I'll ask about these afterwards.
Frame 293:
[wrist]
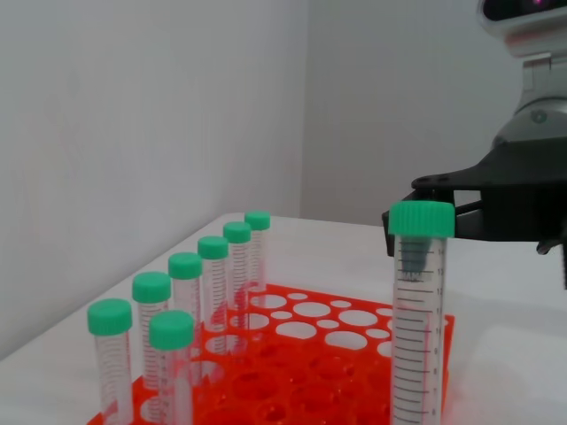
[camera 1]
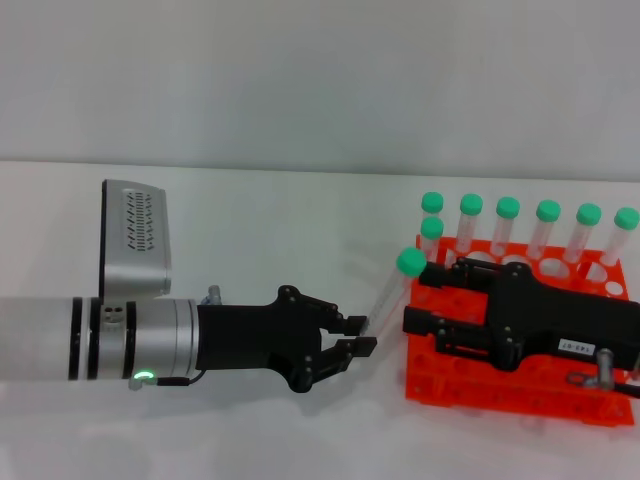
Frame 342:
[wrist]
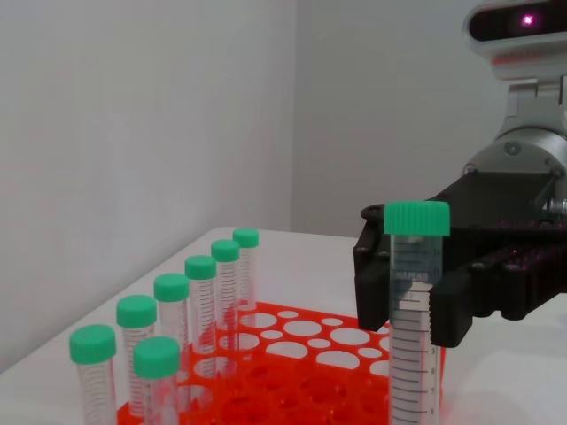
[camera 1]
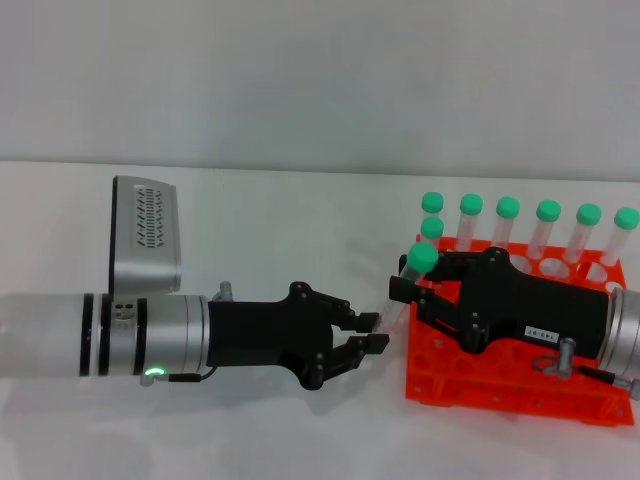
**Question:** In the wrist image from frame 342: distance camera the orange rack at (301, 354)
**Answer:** 375 millimeters.

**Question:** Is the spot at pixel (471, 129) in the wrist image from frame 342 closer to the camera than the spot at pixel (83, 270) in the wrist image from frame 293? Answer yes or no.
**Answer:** No.

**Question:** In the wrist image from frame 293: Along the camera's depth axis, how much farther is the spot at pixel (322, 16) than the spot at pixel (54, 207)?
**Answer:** 624 millimeters.

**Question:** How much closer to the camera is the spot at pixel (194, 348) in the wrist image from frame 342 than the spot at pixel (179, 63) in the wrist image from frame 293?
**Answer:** 296 millimeters.

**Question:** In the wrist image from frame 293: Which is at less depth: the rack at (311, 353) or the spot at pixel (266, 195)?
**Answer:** The rack at (311, 353).

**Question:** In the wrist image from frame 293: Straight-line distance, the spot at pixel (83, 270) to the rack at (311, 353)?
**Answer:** 278 millimeters.

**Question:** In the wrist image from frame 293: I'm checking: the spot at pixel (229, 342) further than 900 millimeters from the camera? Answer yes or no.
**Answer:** No.

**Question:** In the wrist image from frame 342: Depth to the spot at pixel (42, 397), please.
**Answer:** 409 millimeters.

